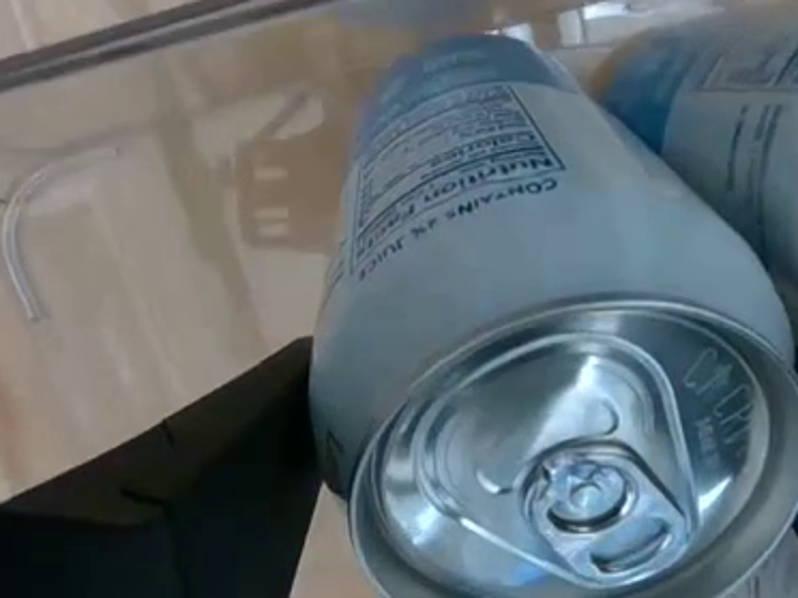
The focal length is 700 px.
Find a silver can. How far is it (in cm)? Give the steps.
Location: (558, 401)
Endpoints: (318, 326), (788, 326)
Size in the image = 788 - 318 = 470 px
Real size: about 5.3 cm
Depth = focal length * real size / size in the image = 700 * 5.3 / 470 = 7.9 cm
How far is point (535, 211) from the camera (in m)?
0.077
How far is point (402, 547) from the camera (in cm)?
7.7
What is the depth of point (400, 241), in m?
0.081
